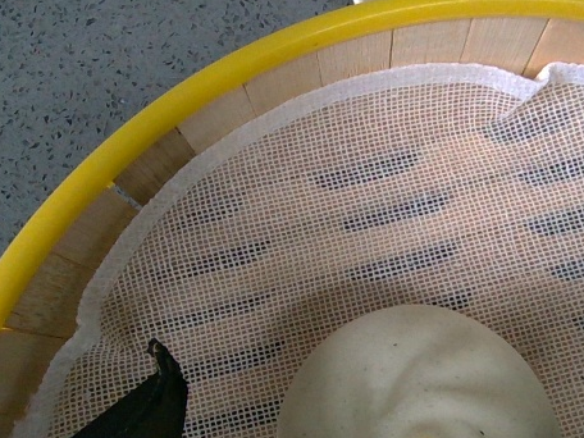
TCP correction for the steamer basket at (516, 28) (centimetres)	right: 2.9, up: 6.0
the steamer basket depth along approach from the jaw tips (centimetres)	4.7
